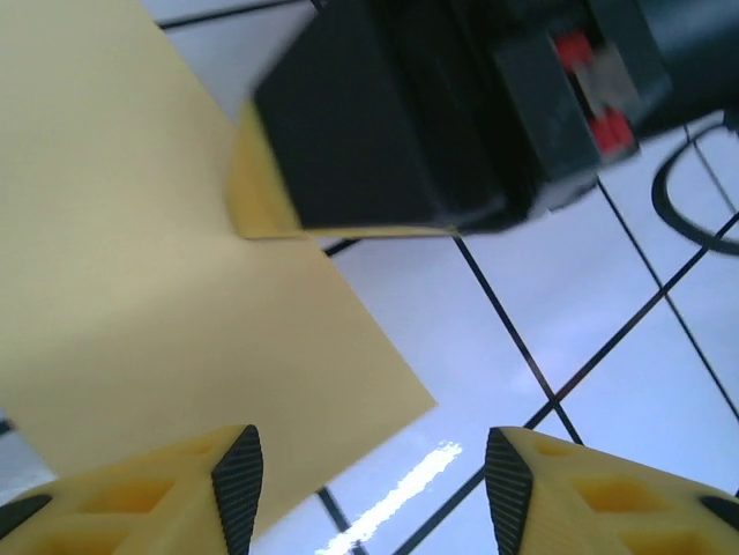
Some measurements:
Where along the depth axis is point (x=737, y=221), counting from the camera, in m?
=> About 0.281 m.
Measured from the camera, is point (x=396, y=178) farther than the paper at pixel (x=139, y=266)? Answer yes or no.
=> No.
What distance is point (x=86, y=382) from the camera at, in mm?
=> About 128 mm.
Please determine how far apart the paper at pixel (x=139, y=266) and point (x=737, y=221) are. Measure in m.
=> About 0.334 m.
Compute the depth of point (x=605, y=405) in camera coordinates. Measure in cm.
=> About 20.2 cm.
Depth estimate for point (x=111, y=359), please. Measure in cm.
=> About 13.2 cm.
